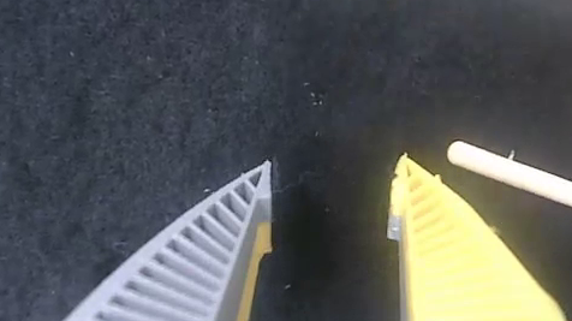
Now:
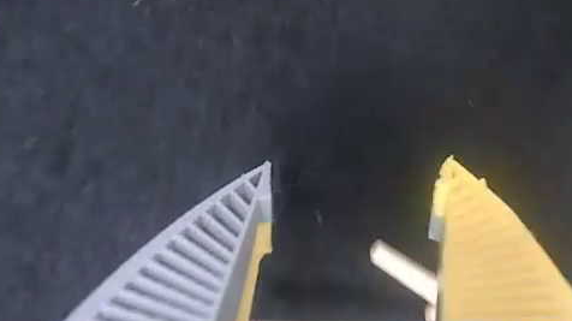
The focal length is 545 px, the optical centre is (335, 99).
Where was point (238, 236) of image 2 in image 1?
on the gripper
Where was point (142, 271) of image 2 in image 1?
on the gripper
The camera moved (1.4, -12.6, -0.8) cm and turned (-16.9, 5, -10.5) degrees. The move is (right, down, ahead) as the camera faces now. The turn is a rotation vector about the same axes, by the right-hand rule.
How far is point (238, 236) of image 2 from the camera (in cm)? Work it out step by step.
Same point in image 1: it moves with the camera, so can't triangulate
Depth ≈ 10.4 cm
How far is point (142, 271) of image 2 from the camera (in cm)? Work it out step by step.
Same point in image 1: it moves with the camera, so can't triangulate
Depth ≈ 9.3 cm
